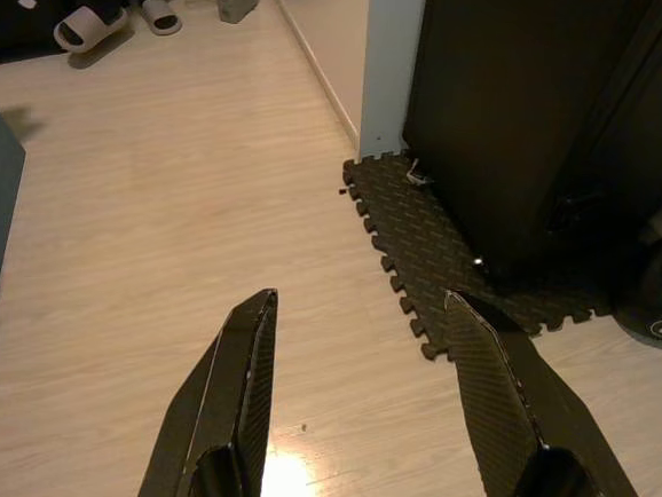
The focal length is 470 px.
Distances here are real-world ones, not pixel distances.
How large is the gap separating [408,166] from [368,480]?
0.721 meters

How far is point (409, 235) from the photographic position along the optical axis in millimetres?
1053

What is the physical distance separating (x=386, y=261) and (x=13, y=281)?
806 mm

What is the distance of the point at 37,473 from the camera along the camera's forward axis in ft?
2.593

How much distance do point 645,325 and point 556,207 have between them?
12.84 inches

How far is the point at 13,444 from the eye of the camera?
0.817 metres

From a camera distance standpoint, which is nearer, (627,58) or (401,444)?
(627,58)

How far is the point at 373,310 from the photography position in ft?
3.160

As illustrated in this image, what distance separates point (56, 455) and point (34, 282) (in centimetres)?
38.6

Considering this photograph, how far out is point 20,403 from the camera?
0.856 metres

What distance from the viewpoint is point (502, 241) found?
0.884 meters

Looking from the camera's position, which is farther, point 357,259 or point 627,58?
point 357,259

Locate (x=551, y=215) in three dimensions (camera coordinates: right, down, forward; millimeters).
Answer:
(360, -53, 776)

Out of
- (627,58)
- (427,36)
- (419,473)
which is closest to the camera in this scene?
(627,58)

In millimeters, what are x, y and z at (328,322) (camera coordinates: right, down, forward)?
(-6, 148, 948)

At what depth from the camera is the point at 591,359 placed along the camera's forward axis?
0.894m

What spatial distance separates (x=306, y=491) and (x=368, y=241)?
1.732 ft

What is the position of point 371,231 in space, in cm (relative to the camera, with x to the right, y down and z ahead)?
(9.3, -3.8, 109.0)

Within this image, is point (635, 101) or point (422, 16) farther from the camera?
point (422, 16)

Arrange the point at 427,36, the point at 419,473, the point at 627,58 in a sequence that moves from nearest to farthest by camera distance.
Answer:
1. the point at 627,58
2. the point at 419,473
3. the point at 427,36

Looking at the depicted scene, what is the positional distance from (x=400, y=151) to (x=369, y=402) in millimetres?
648

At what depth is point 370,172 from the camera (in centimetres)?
117.6

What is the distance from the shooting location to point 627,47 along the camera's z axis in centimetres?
55.0
